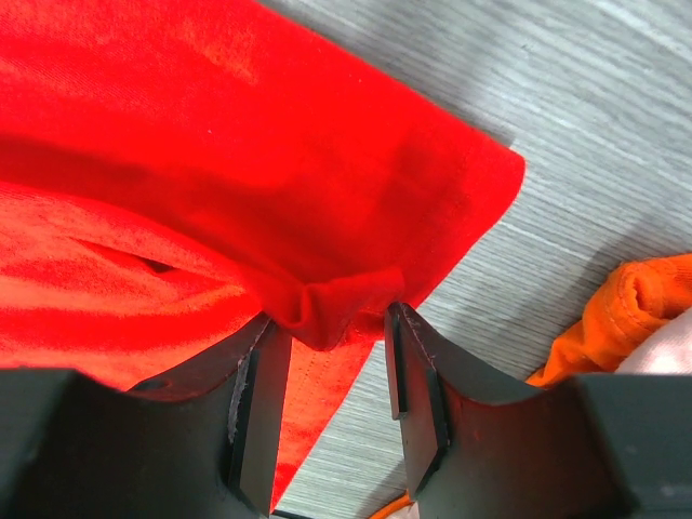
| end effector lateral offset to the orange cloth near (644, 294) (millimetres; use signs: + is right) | 102 |
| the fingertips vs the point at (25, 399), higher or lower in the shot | higher |
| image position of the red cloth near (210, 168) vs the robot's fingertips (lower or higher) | higher |
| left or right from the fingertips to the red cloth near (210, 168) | left |
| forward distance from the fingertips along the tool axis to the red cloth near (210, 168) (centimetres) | 2.7 |
